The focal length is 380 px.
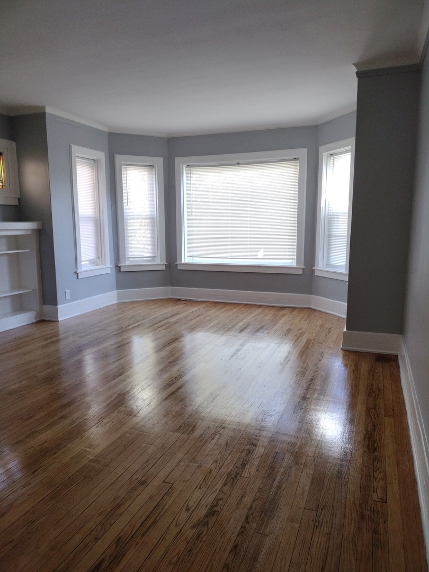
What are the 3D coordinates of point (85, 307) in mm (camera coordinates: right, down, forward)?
(-1927, 327, 5688)

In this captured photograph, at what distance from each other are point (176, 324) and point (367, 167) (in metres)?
2.90

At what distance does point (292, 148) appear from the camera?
18.8 feet

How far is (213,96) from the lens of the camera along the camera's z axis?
4.42m

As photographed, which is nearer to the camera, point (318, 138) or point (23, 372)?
point (23, 372)

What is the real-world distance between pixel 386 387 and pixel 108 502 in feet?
7.33

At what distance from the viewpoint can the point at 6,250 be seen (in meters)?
4.91

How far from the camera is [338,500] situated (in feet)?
5.81

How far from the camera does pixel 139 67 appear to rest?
3578 mm

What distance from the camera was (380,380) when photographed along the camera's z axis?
315 centimetres

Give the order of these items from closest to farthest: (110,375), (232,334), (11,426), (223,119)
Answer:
(11,426) → (110,375) → (232,334) → (223,119)

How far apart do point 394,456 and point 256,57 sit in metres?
3.28

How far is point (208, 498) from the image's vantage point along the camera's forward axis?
5.90 feet

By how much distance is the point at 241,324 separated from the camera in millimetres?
5031

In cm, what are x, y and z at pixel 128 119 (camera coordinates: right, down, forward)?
(-122, -237, 544)

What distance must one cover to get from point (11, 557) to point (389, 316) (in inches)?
135

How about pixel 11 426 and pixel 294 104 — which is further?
pixel 294 104

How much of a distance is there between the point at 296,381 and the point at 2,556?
2255 millimetres

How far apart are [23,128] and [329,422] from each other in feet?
16.4

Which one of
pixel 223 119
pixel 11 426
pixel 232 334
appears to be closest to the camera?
pixel 11 426

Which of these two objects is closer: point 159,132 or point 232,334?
point 232,334

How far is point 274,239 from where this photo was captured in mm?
6082

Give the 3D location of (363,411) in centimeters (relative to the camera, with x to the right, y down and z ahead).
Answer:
(102, 86, 262)
